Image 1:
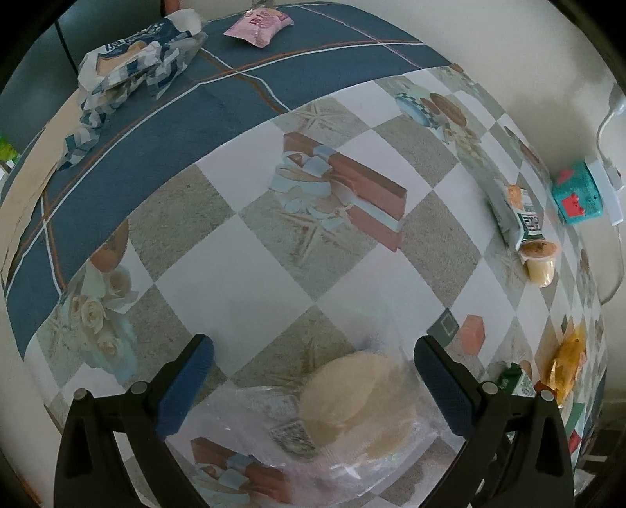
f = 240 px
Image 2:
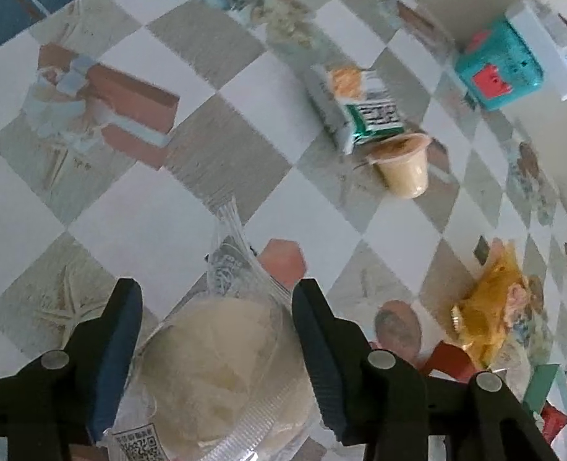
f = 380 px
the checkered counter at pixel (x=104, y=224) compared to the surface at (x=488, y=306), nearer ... checkered counter at pixel (x=104, y=224)
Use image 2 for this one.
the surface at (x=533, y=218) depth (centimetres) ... 39.3
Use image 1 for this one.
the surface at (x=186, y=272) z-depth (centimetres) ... 10.7
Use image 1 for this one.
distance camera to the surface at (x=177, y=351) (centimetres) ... 9.8
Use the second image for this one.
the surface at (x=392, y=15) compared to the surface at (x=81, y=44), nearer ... surface at (x=81, y=44)
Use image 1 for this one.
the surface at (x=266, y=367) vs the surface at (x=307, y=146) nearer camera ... surface at (x=266, y=367)
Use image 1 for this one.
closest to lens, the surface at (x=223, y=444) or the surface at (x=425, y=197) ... surface at (x=223, y=444)
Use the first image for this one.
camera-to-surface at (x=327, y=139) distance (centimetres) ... 13.9
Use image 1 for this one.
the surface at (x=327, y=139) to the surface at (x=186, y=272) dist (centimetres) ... 11.6
